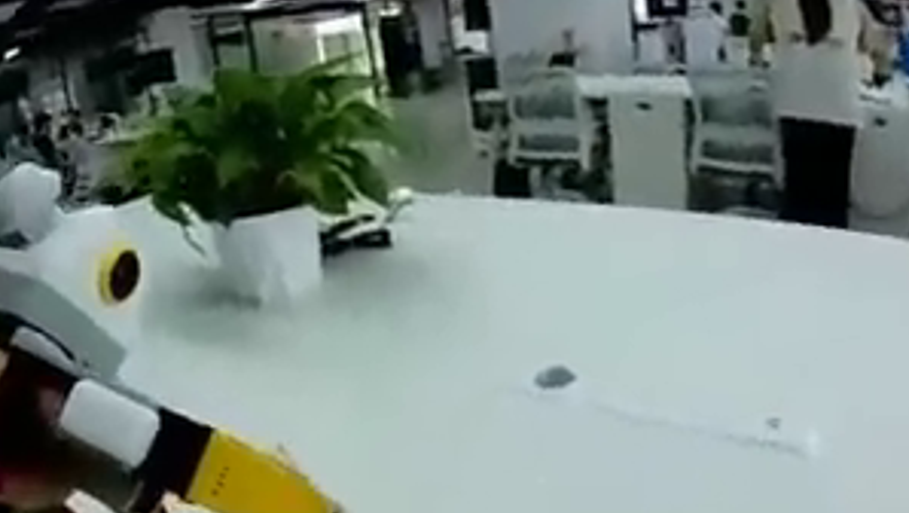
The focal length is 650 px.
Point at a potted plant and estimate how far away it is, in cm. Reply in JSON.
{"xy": [266, 151], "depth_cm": 78.8}
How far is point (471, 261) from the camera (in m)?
0.934
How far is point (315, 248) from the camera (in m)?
0.914
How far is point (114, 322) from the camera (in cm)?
27.1
